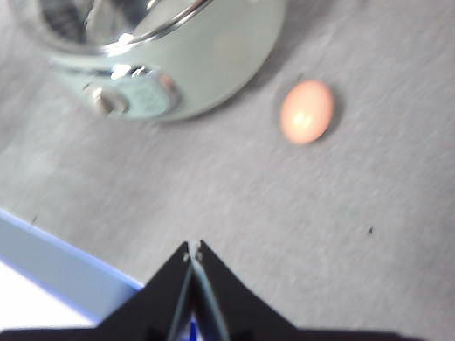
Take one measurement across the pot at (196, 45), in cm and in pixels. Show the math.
Physical span ≈ 21.5 cm
Edges: (37, 44), (274, 44)
Span in pixels = 274 − 37 = 237 px
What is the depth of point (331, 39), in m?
0.400
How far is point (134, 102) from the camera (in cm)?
35.3
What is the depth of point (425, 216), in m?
0.318
